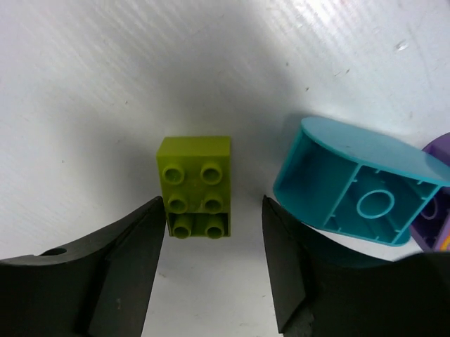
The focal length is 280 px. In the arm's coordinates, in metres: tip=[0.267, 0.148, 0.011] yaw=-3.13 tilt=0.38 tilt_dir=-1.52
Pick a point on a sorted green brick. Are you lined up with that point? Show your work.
Sorted green brick: at (194, 168)
Where the gripper would land: (213, 203)
Offset right in the image ≈ -0.007 m
Offset up in the image ≈ 0.030 m
Image right, in the arm's axes = (cos(yaw), sin(yaw)) = (cos(-3.13), sin(-3.13)) = (-1.000, -0.012)
Image up, in the arm's axes = (-sin(yaw), cos(yaw)) = (0.012, -1.000)
Move = offset right · image right + offset up · image up = -0.007 · (-1.000, -0.012) + 0.030 · (0.012, -1.000) = (0.007, -0.030) m
Goal = tip + move = (0.267, 0.148) + (0.007, -0.030) = (0.274, 0.118) m
Distance to move = √(0.007² + (-0.030)²) = 0.031 m
Lined up (within 0.02 m)? 0.031 ≥ 0.02, so no
